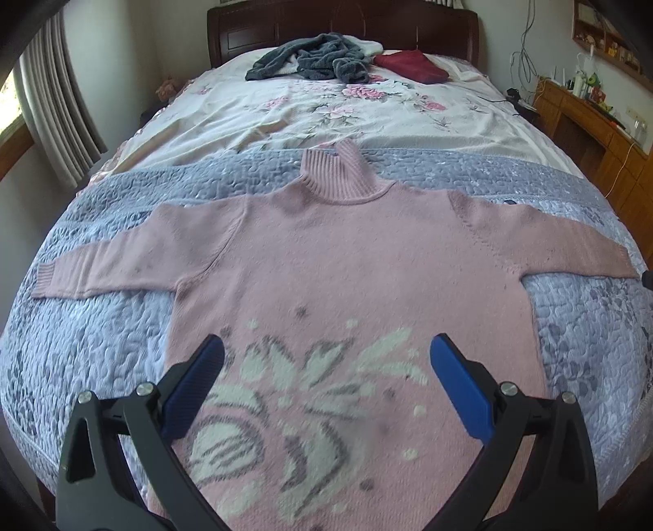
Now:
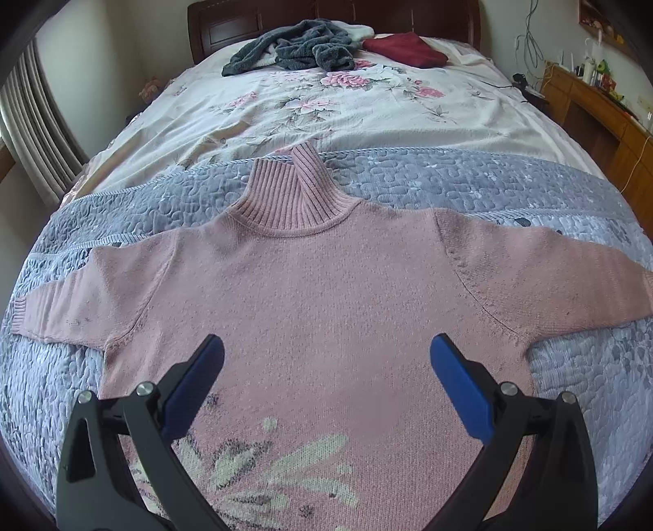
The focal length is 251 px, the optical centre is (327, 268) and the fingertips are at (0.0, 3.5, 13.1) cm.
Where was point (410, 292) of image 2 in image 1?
[436, 239]
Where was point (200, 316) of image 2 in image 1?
[279, 255]
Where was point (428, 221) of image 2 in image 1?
[443, 197]
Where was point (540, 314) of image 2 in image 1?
[527, 257]
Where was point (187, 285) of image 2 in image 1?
[262, 234]
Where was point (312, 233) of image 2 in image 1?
[361, 202]
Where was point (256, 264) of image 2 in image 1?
[321, 221]
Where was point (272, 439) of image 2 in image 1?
[355, 336]
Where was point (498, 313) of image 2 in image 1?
[498, 254]
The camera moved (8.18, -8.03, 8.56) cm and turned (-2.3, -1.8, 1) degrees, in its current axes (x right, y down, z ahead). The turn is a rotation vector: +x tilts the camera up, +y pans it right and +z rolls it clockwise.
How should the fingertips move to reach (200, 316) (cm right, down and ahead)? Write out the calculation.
Match in image 1: (279, 255)
Lens distortion: too large to triangulate
Depth ~ 23.6 cm
Right of the camera ~ -13.3 cm
Down from the camera ~ 5.0 cm
From the fingertips = (right, down, depth) - fingertips = (-13.3, 5.0, 23.6) - (0.0, 3.5, 13.1) = (-13.3, 1.5, 10.5) cm
Between the fingers? no
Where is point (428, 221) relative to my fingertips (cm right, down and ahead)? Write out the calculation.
Match in image 1: (443, 197)
Lens distortion: too large to triangulate
Depth ~ 27.4 cm
Right of the camera ~ 11.9 cm
Down from the camera ~ -5.5 cm
From the fingertips = (right, down, depth) - fingertips = (11.9, -5.5, 27.4) - (0.0, 3.5, 13.1) = (11.9, -9.0, 14.3) cm
Between the fingers? no
